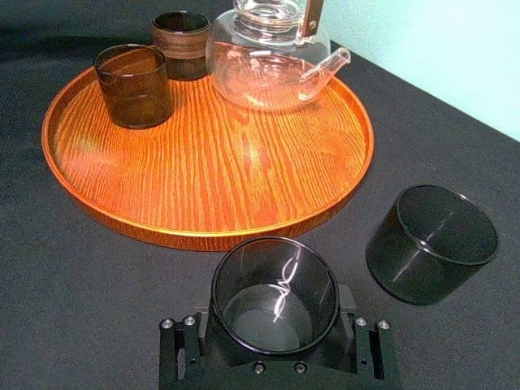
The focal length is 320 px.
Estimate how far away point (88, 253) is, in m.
0.231
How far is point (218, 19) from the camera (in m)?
0.356
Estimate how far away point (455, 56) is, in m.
0.400
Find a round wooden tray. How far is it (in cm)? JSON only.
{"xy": [212, 162], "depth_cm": 30.3}
